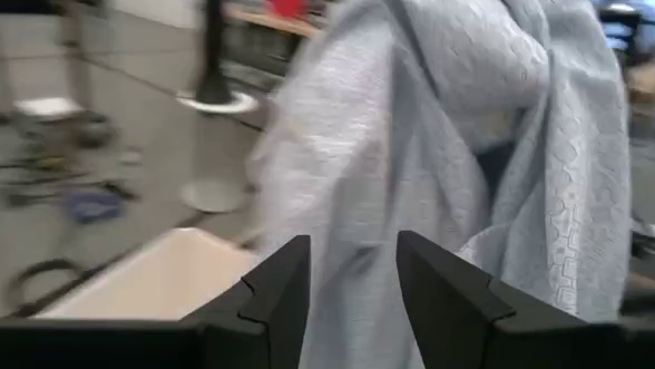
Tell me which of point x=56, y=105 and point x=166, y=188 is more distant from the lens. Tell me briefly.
I think point x=56, y=105.
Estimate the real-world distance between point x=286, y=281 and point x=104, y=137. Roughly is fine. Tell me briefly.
Roughly 3.2 m.
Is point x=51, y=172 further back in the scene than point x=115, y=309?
yes
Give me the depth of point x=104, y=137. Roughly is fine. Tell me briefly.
It's roughly 2.8 m from the lens.
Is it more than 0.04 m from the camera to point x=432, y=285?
yes
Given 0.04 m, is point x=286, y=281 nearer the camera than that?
no
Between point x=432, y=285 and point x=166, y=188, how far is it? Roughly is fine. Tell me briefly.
Close to 2.5 m.
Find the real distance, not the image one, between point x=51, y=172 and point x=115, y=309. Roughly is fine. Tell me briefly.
About 2.4 m.
